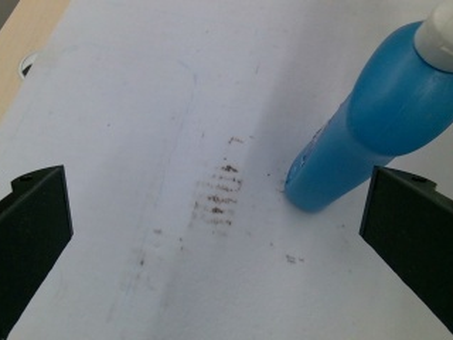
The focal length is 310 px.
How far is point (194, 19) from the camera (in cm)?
39.2
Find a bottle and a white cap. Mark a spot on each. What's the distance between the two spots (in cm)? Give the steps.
Bottle: pixel (422, 74), depth ≈ 14.6 cm
White cap: pixel (452, 34), depth ≈ 13.2 cm
Gap across the image ≈ 1.3 cm
Depth gap = 14.6 - 13.2 = 1.4 cm
Total distance = √(gap across the image² + depth gap²) = √(1.3² + 1.4²) = 1.9 cm
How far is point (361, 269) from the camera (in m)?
0.28
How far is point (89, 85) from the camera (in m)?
0.36
